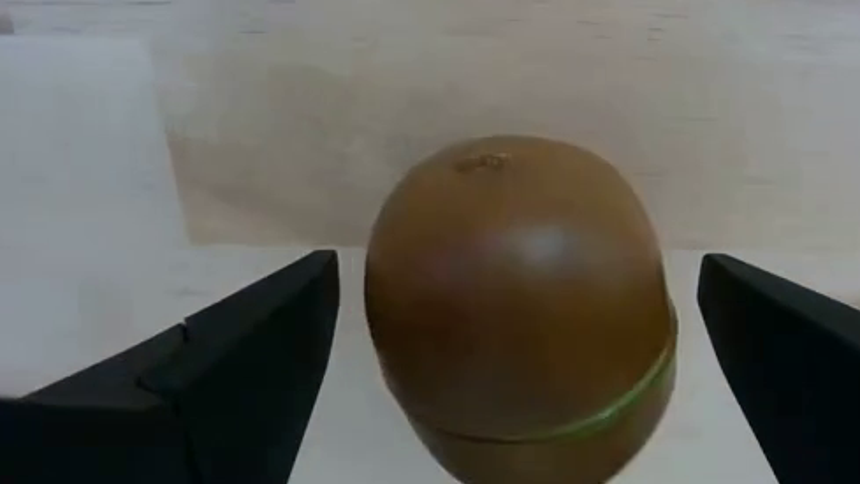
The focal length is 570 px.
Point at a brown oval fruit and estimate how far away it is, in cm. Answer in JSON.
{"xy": [521, 315], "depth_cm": 8.9}
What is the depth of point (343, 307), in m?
0.14
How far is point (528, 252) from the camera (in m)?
0.09
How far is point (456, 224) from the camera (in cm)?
9.2
